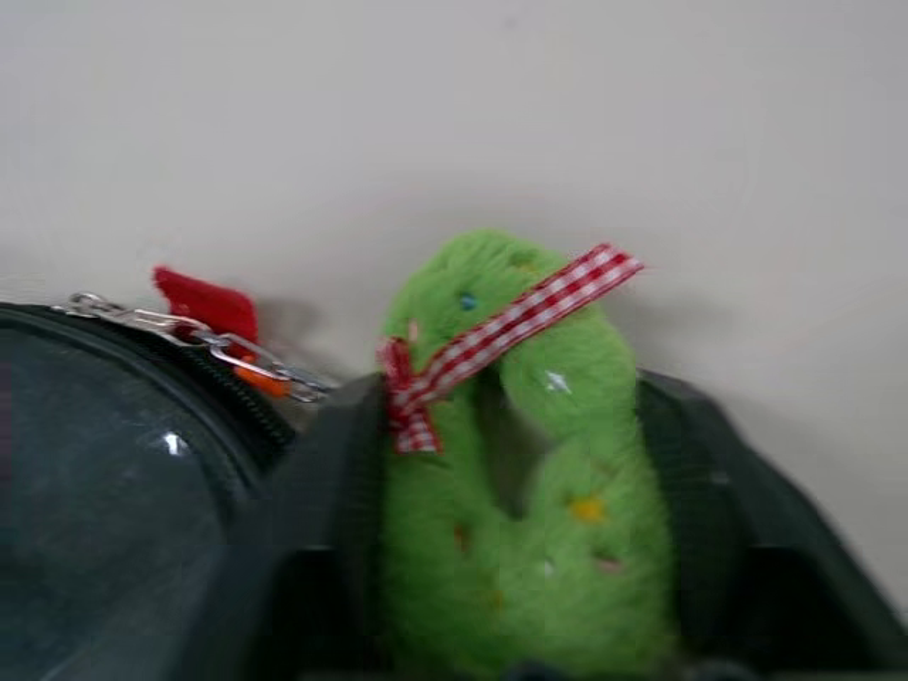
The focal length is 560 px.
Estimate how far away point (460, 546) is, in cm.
8.1
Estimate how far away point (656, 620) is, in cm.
7.4
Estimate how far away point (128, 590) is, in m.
0.094
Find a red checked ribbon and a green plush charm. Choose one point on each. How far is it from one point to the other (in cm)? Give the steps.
Red checked ribbon: at (603, 268), depth ~ 9.2 cm
Green plush charm: at (559, 585), depth ~ 7.7 cm
Offset in the image plane ~ 4.7 cm
Depth offset = 9.2 - 7.7 = 1.5 cm
Straight-line distance = sqrt(offset in the image plane**2 + depth offset**2) = sqrt(4.7**2 + 1.5**2) = 4.9 cm
